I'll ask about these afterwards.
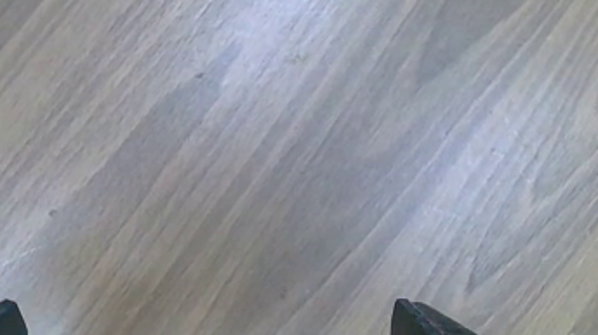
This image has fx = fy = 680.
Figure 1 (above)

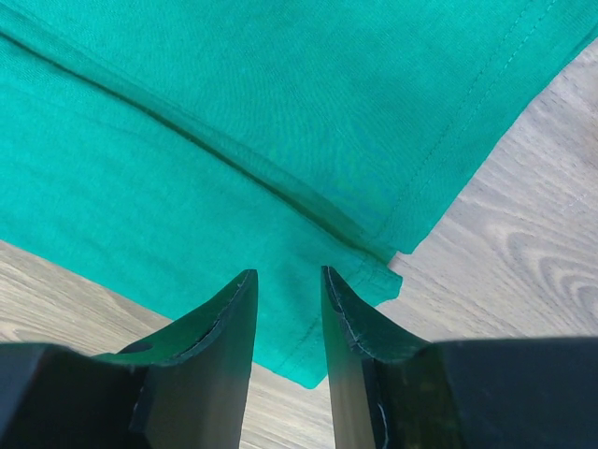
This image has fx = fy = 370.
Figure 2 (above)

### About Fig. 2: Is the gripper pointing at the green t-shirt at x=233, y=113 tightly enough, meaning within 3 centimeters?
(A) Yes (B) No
B

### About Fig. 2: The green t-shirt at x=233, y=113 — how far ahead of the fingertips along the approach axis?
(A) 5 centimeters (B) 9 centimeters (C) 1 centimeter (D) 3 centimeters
A

